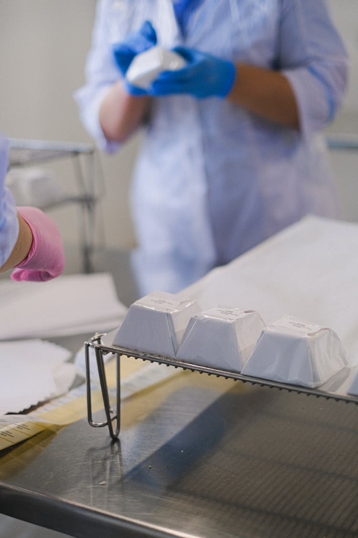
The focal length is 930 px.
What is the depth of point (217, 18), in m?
1.594
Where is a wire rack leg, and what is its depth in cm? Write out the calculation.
Pixel: (104, 390)
Endpoints: (94, 346), (112, 438)
Span in pixels = sqrt((112 - 94)^2 + (438 - 346)^2) = 94 px
Real span: about 10.2 cm
Depth = focal length * real span / span in pixels = 930 * 10.2 / 94 = 100.9 cm
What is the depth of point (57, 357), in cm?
118.7
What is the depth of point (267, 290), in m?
1.129
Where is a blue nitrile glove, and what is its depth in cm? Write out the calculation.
Pixel: (197, 76)
Endpoints: (153, 82), (236, 71)
Span in pixels = sqrt((236 - 153)^2 + (82 - 71)^2) = 84 px
Real span: about 13.4 cm
Depth = focal length * real span / span in pixels = 930 * 13.4 / 84 = 148.4 cm
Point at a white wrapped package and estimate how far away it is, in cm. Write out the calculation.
Pixel: (296, 353)
Endpoints: (249, 357), (344, 352)
Span in pixels = sqrt((344 - 249)^2 + (357 - 352)^2) = 95 px
Real span: about 9.4 cm
Depth = focal length * real span / span in pixels = 930 * 9.4 / 95 = 92.0 cm
